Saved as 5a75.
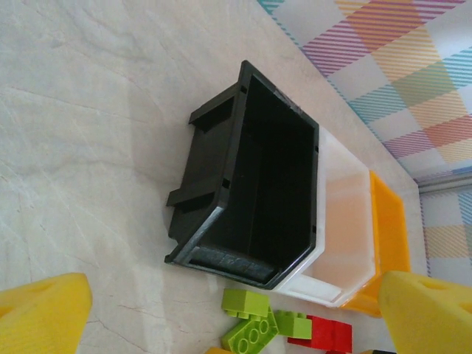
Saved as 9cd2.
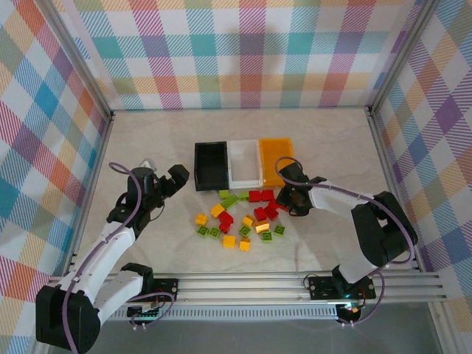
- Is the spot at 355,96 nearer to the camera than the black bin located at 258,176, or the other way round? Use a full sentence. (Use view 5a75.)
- Comparing the black bin located at 258,176 and the spot at 355,96, the smaller distance from the camera belongs to the black bin located at 258,176.
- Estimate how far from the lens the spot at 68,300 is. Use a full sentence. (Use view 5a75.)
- The distance from the camera to the spot at 68,300 is 8.2 centimeters.
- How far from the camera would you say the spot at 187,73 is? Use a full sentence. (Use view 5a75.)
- The spot at 187,73 is at a depth of 31.5 centimeters.
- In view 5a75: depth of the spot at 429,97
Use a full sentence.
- The range from the camera to the spot at 429,97 is 58.7 centimeters.
